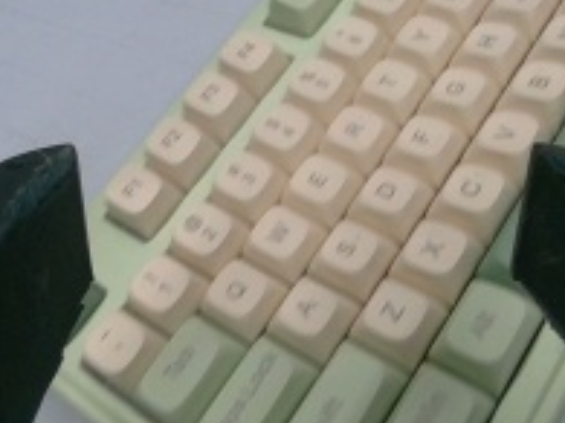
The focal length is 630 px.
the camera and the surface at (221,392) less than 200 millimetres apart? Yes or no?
Yes
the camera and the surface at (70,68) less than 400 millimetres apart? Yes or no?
Yes
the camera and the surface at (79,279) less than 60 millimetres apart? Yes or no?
No
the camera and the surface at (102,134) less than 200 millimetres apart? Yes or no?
No
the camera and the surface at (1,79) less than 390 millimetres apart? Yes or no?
Yes
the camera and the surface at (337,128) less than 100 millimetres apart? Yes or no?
No
